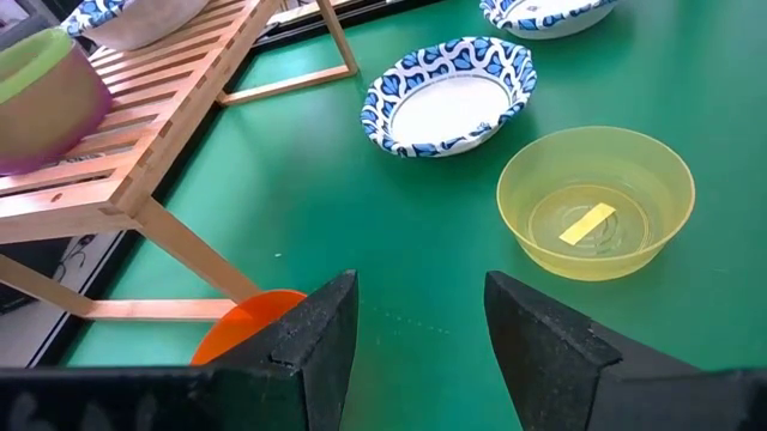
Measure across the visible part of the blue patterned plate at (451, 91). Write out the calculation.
True size ≈ 17.5 cm
Edges: (362, 124), (534, 73)
Size in the image = √((534 - 362)² + (124 - 73)²) = 179 px
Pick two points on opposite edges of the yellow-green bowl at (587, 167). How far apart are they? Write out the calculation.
True size ≈ 11.9 cm
Edges: (538, 140), (653, 255)
Size in the image = √((653 - 538)² + (255 - 140)²) = 163 px
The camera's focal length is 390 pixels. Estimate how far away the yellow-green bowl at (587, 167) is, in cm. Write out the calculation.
Distance = focal length · true size / size in the image = 390 · 11.9 / 163 = 28.5 cm
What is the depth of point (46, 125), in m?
0.270
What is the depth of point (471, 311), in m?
0.305
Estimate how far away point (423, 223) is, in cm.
37.1
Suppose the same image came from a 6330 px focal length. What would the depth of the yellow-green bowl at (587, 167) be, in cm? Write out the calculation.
Distance = focal length · true size / size in the image = 6330 · 11.9 / 163 = 462.1 cm
